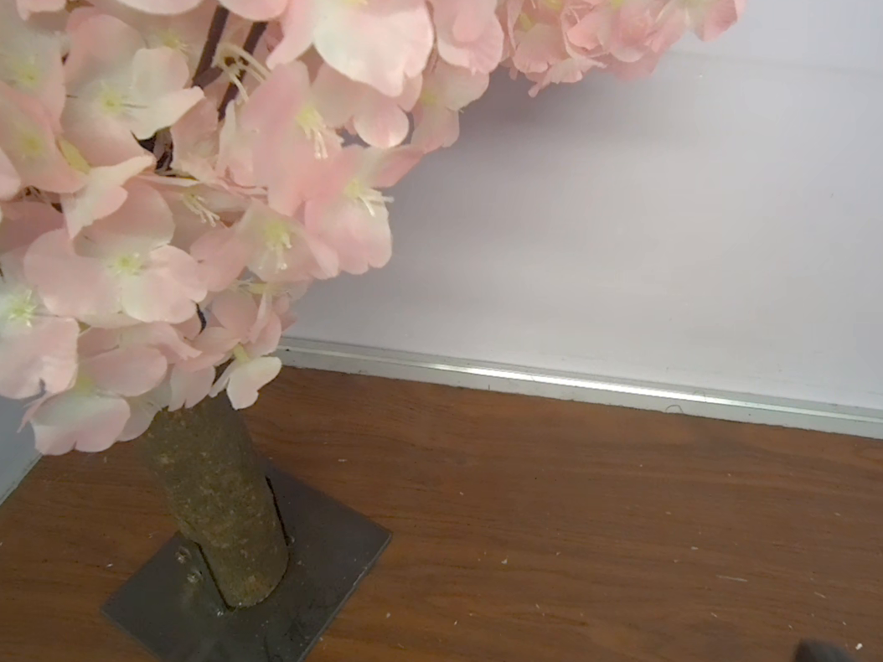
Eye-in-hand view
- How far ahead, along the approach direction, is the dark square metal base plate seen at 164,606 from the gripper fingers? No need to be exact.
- Roughly 19 cm ahead of the tips.
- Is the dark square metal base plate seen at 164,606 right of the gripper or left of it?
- Left.
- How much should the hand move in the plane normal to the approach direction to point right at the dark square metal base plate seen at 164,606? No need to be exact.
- Move the gripper 23 cm to the left and 24 cm down.
